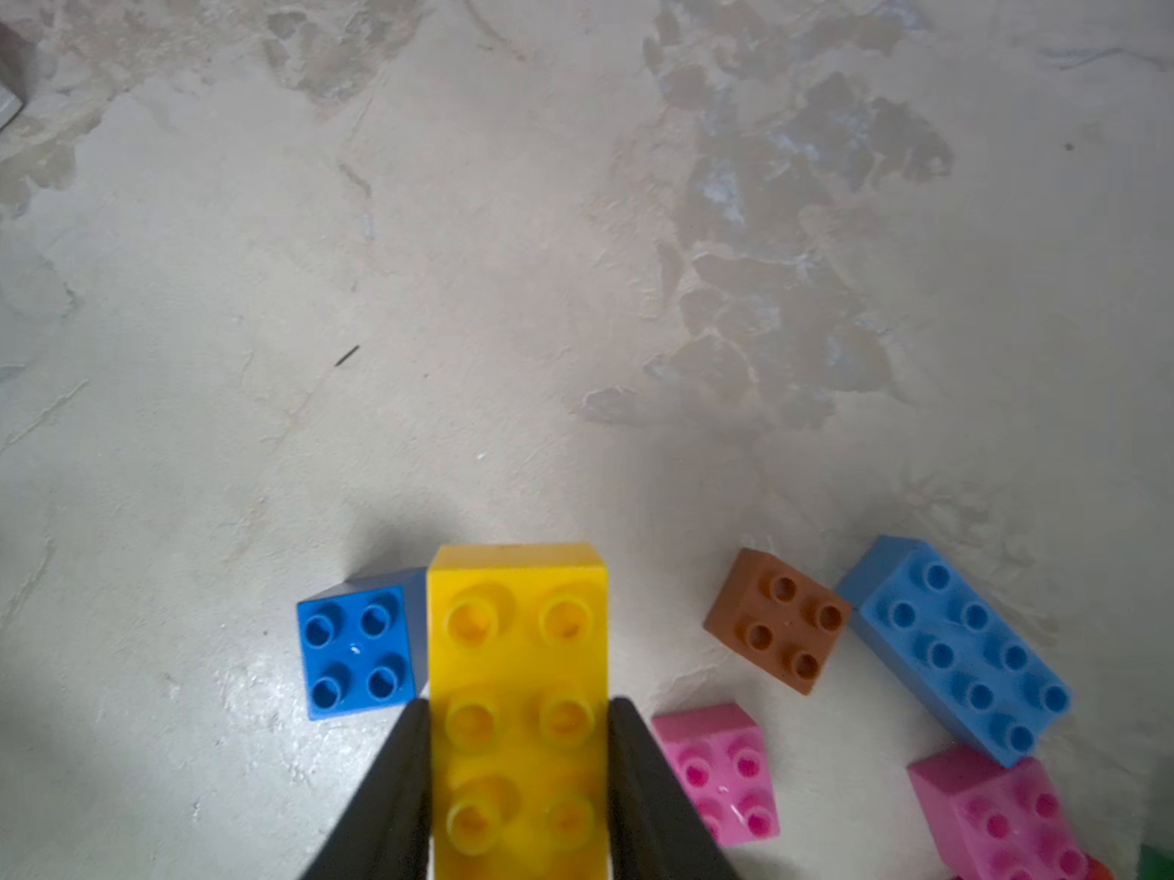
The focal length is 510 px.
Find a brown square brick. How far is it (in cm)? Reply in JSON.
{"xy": [776, 621], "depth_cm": 16.8}
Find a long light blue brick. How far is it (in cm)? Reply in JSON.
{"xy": [957, 648], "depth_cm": 16.5}
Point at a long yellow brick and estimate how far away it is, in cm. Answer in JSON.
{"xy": [515, 617], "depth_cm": 8.7}
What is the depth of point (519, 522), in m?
0.191
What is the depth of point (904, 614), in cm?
16.6
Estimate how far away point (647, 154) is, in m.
0.204
